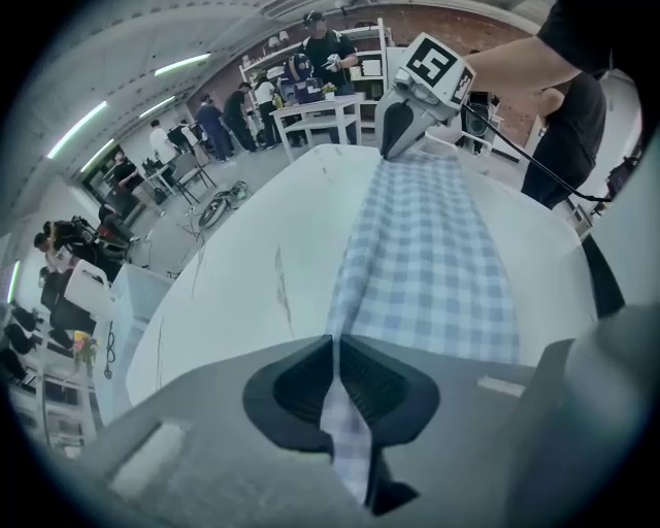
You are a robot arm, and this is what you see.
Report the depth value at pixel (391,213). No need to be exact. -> 19cm
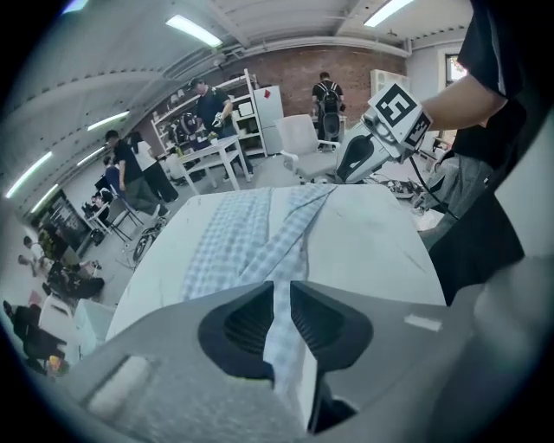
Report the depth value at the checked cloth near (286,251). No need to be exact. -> 23cm
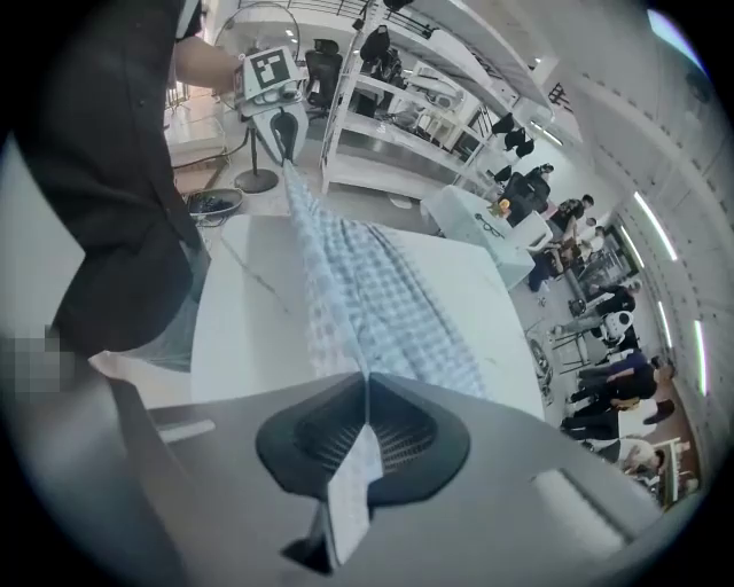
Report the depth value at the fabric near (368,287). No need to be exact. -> 28cm
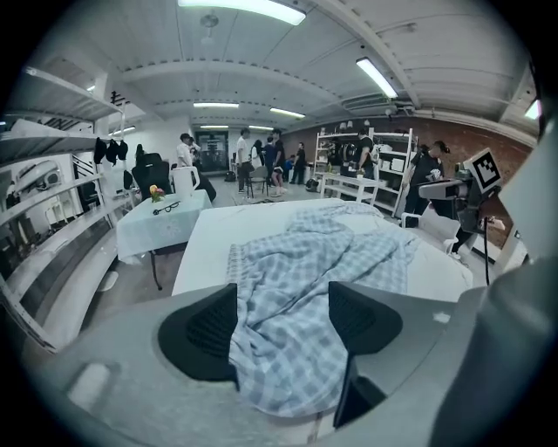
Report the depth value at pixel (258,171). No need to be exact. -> 310cm
